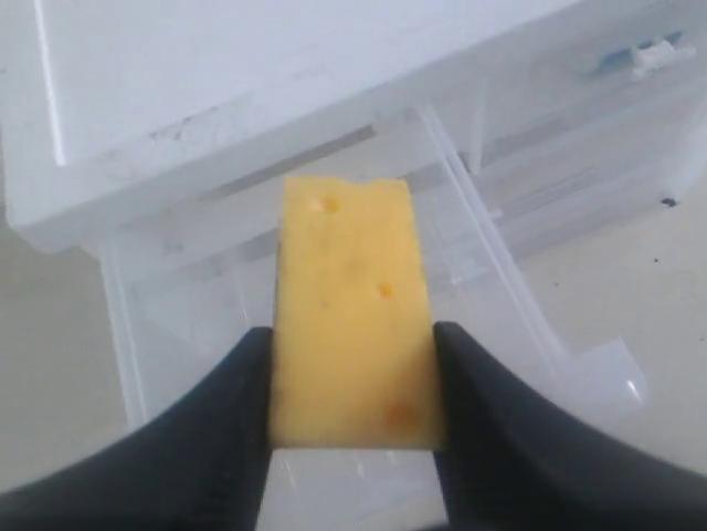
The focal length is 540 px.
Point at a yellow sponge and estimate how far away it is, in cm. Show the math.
Location: (351, 309)
Edges: (275, 312), (430, 313)
Size in pixels = sqrt((430 - 275)^2 + (313 - 312)^2) = 155 px
Real size: about 3.3 cm
Depth = focal length * real size / size in pixels = 540 * 3.3 / 155 = 11.5 cm
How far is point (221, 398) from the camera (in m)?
0.084
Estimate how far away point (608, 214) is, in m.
0.402
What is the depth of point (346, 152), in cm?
25.1
